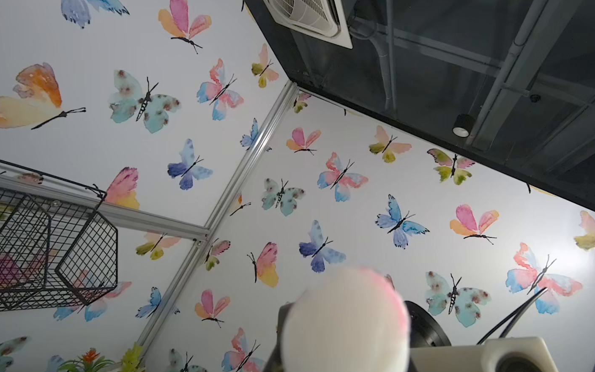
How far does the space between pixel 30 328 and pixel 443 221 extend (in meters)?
0.951

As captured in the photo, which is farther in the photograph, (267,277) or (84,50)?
(267,277)

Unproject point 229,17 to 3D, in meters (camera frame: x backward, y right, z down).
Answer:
(-0.696, -0.154, -0.374)

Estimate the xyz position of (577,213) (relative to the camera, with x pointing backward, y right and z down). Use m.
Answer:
(-0.606, 0.680, 0.062)

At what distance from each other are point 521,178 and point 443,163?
19.4 cm

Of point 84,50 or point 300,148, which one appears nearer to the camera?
point 84,50

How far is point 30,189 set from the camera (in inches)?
20.95

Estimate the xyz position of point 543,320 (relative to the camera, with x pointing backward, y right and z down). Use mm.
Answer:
(-583, 563, 288)

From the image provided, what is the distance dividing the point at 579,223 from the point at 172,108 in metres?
0.995

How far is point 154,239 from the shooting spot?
2.663 feet

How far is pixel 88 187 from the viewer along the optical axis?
0.601 m

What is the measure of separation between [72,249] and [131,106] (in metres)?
0.285

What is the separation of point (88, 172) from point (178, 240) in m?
0.324

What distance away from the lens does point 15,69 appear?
47.6cm

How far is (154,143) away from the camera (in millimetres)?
699

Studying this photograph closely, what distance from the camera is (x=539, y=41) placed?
1625 mm

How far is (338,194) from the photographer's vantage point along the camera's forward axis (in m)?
0.828

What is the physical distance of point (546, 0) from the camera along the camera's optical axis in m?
1.409

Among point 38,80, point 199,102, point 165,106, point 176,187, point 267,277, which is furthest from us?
point 267,277

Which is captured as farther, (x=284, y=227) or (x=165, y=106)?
(x=284, y=227)

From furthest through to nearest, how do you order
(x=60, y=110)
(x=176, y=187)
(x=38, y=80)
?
(x=176, y=187), (x=60, y=110), (x=38, y=80)

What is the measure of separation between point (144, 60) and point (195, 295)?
0.630 m

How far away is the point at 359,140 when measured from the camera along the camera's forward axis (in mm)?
845
